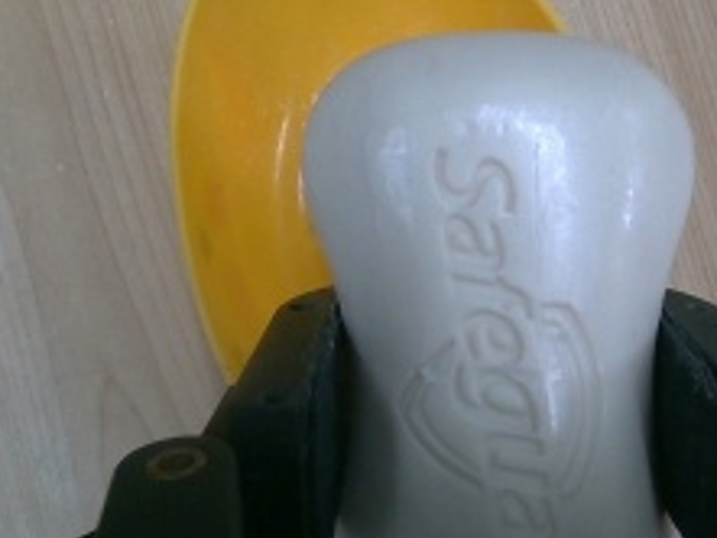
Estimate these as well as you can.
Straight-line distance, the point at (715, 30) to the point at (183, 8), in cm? About 13.5 cm apart.
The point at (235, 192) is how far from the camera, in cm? Around 13.4 cm.
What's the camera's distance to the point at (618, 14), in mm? It's roughly 178 mm from the lens.
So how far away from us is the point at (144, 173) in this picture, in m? Approximately 0.180 m.
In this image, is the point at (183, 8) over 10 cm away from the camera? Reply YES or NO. YES.
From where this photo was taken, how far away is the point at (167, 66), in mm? About 183 mm.
